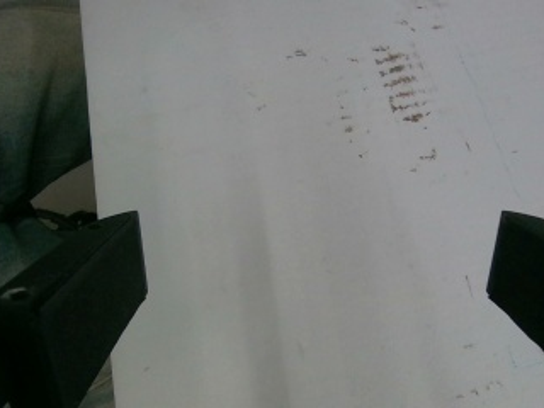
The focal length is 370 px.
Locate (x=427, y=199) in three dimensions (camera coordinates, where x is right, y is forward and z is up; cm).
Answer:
(11.4, 26.8, 0.3)

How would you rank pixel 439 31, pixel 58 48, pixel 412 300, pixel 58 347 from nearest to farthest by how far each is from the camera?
1. pixel 58 347
2. pixel 412 300
3. pixel 439 31
4. pixel 58 48

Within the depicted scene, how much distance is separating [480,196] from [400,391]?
0.498 ft

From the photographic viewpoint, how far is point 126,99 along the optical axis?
272 mm

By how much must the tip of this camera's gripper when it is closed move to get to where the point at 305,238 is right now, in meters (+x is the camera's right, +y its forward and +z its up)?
(0.011, 0.141, -0.018)

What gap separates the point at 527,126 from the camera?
0.293m

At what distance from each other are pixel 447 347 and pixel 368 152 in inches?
5.72

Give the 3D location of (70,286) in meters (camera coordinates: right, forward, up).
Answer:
(-0.036, 0.066, -0.015)

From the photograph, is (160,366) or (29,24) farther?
(29,24)

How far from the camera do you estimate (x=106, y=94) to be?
27.2 centimetres

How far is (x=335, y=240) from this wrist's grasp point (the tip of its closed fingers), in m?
0.147

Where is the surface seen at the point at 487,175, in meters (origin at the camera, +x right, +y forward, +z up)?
(0.165, 0.278, 0.022)

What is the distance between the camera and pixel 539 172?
282mm

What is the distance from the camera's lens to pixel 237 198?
0.846 feet

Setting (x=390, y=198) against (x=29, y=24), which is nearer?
(x=390, y=198)

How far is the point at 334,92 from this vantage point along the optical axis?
28.7 centimetres

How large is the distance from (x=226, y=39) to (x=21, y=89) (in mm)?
232

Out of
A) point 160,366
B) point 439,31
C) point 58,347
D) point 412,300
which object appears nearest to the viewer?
point 58,347

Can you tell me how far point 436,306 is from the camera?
9.72 inches

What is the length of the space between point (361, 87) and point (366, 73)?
14 mm

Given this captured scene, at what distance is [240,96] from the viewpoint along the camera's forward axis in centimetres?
28.0

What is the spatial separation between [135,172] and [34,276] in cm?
20.1

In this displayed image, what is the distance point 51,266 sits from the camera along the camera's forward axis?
0.070 meters

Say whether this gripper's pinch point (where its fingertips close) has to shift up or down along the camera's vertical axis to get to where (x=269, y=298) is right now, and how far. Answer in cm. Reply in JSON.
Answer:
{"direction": "down", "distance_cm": 5.5}

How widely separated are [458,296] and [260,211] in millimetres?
148

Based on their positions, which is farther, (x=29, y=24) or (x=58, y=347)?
(x=29, y=24)

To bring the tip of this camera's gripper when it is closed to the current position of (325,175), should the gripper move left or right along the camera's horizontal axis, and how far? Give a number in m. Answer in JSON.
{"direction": "right", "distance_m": 0.027}
